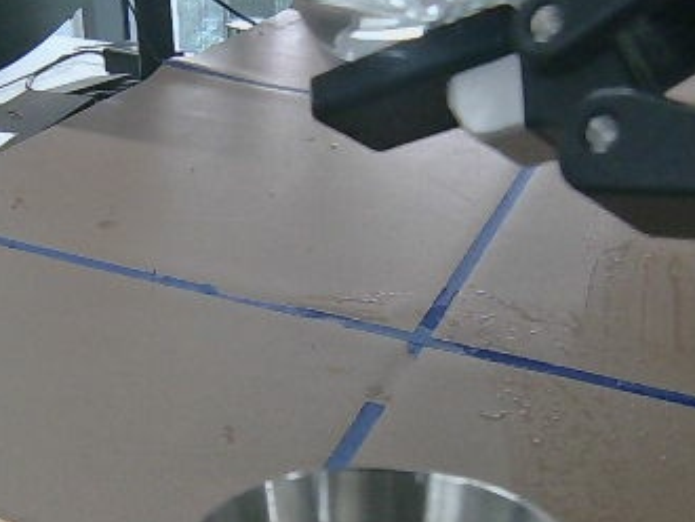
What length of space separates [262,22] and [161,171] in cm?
50.3

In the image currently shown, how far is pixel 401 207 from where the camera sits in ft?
2.386

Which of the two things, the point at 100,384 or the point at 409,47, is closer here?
the point at 409,47

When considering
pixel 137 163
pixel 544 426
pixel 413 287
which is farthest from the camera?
pixel 137 163

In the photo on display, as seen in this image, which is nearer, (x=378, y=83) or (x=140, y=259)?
(x=378, y=83)

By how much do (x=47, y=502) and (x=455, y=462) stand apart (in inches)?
7.43

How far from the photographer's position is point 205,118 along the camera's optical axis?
0.890m

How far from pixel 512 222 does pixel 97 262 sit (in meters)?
0.292

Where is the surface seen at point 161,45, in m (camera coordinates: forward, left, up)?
(1.103, 0.206, 0.237)

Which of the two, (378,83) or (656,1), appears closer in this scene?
(656,1)

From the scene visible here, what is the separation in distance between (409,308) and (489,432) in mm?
127

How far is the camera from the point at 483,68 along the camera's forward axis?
0.162m

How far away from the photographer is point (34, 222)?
679 mm

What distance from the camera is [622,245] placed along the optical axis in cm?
68.3

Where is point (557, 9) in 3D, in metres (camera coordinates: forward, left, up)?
(0.153, -0.031, 0.037)

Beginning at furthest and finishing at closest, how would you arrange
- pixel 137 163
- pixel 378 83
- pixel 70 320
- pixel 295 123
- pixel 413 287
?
1. pixel 295 123
2. pixel 137 163
3. pixel 413 287
4. pixel 70 320
5. pixel 378 83

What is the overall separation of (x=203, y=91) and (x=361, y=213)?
31.3 centimetres

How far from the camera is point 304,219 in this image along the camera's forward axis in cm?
70.1

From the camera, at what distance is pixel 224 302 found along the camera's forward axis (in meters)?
0.589

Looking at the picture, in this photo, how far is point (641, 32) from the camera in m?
0.150

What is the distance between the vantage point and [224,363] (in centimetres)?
52.8

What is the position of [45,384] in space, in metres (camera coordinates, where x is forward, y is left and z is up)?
(0.501, 0.158, -0.064)

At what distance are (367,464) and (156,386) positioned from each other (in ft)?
0.406
